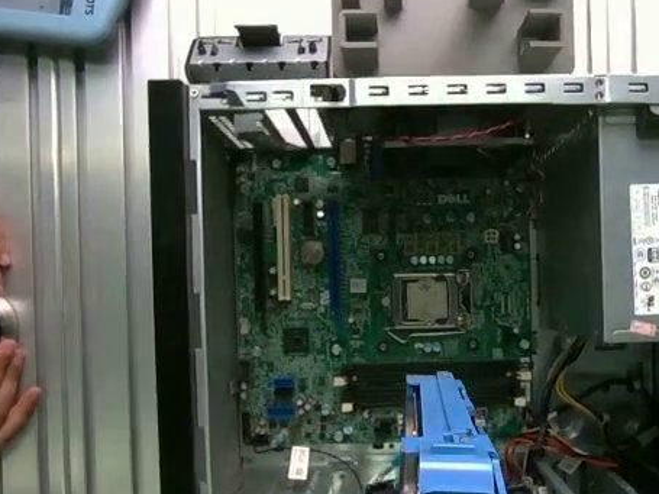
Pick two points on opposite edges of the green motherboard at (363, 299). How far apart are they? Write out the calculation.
True size ≈ 24.2 cm
Edges: (238, 299), (532, 299)
Apparent size = 532 - 238 = 294 px
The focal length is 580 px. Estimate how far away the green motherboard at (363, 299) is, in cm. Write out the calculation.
Distance = focal length · true size / apparent size = 580 · 24.2 / 294 = 47.7 cm
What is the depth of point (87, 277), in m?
0.485
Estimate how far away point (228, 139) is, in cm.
42.5
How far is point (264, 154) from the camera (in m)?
0.468
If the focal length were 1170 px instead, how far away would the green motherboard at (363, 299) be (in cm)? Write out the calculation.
Distance = focal length · true size / apparent size = 1170 · 24.2 / 294 = 96.3 cm
